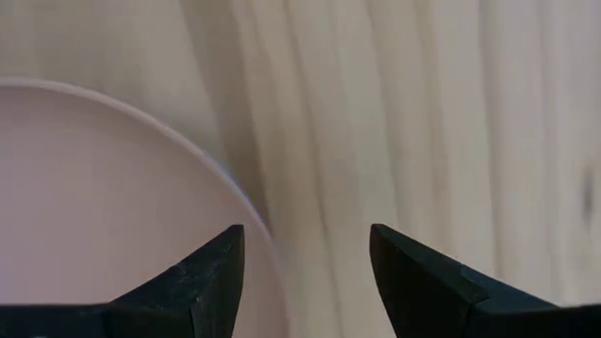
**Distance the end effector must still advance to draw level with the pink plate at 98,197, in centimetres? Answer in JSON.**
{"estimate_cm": 3.9}

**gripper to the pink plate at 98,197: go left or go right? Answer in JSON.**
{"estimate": "left"}

